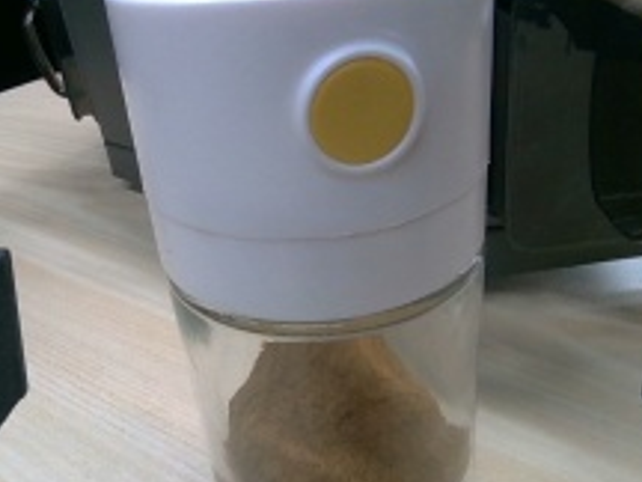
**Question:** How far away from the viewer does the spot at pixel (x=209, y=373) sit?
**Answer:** Around 11.3 centimeters.

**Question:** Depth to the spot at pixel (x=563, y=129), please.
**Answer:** Estimated at 17.7 centimeters.

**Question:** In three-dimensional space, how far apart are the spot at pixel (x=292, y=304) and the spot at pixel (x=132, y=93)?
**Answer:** roughly 3.9 centimeters

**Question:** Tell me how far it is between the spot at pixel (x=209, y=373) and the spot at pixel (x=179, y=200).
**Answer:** Around 3.5 centimeters, point to point.

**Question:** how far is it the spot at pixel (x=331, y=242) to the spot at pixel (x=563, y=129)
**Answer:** 11.0 centimeters

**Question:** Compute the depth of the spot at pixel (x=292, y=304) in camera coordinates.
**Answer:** About 9.6 centimeters.

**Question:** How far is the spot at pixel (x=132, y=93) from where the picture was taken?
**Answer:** 9.1 centimeters.

